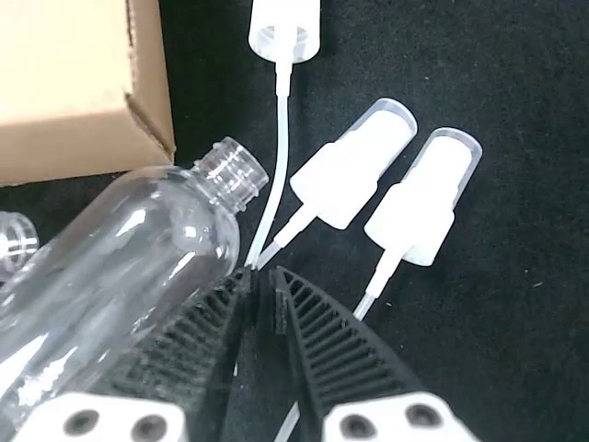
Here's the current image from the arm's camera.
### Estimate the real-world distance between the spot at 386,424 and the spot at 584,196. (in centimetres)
Looks like 12.1 cm.

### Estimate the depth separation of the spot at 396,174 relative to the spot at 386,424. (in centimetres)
by 7.0 cm

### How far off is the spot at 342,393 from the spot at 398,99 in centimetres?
That's roughly 10.2 cm.

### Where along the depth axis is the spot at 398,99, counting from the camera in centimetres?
14.5 cm.

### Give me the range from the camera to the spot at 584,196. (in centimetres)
14.6 cm from the camera.

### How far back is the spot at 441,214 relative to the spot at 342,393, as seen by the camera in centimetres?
Estimated 4.3 cm.

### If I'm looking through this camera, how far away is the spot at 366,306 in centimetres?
Roughly 13.6 cm from the viewpoint.

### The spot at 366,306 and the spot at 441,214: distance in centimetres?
About 3.8 cm.

